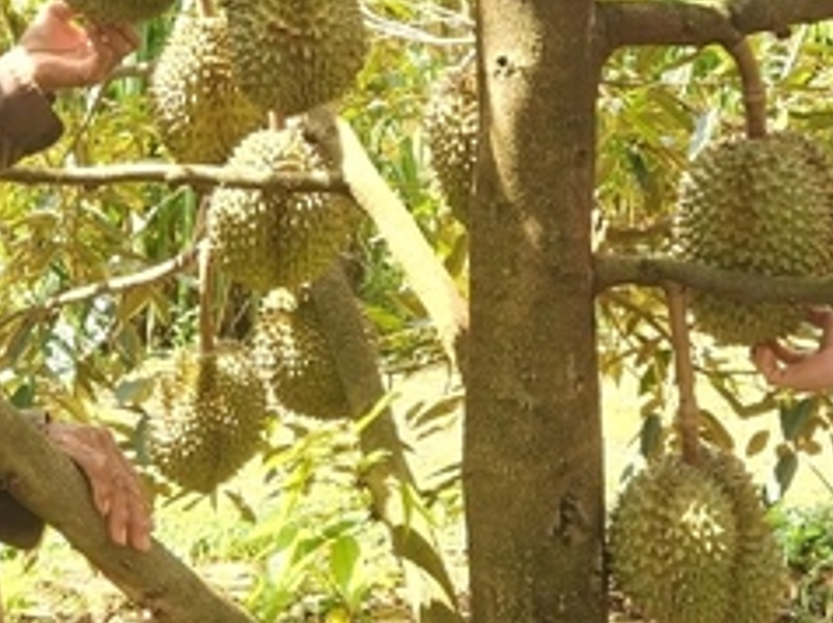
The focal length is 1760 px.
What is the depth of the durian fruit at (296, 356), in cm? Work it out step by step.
Edges: (274, 291), (325, 421)
Real size ≈ 17.9 cm
Size in the image = √((325 - 274)² + (421 - 291)²) = 140 px
Depth = focal length · real size / size in the image = 1760 · 17.9 / 140 = 225.0 cm
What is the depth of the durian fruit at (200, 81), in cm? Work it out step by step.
Edges: (207, 15), (207, 165)
Real size ≈ 17.5 cm
Size in the image = 165 - 15 = 150 px
Depth = focal length · real size / size in the image = 1760 · 17.5 / 150 = 205.3 cm
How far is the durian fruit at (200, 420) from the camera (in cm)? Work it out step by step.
Edges: (206, 348), (206, 495)
Real size ≈ 18.4 cm
Size in the image = 495 - 348 = 147 px
Depth = focal length · real size / size in the image = 1760 · 18.4 / 147 = 220.3 cm
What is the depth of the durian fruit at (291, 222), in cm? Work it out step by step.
Edges: (235, 148), (316, 279)
Real size ≈ 17.4 cm
Size in the image = √((316 - 235)² + (279 - 148)²) = 154 px
Depth = focal length · real size / size in the image = 1760 · 17.4 / 154 = 198.9 cm
